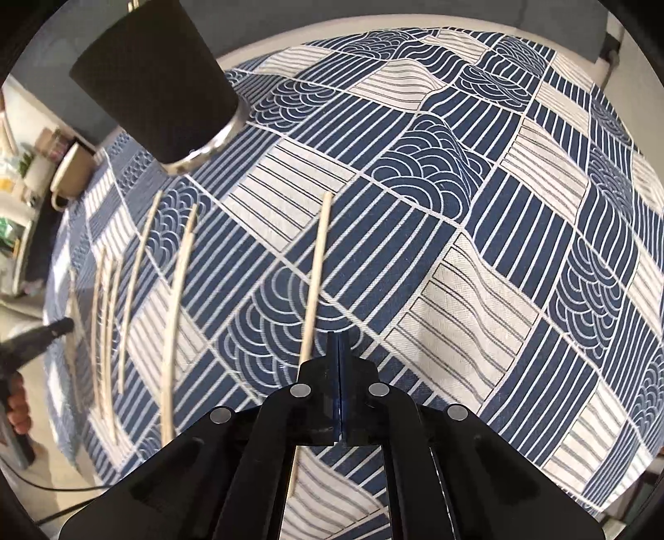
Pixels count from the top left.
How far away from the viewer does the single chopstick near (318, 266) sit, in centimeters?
Roughly 14.6 centimeters from the viewpoint.
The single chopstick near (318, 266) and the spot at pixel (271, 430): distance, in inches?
Approximately 4.0 inches.
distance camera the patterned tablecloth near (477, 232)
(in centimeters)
13.1 centimeters from the camera.
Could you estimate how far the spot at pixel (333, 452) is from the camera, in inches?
It's about 4.6 inches away.
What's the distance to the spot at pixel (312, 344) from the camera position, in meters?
Its depth is about 0.135 meters.
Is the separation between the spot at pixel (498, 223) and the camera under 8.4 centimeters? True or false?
false
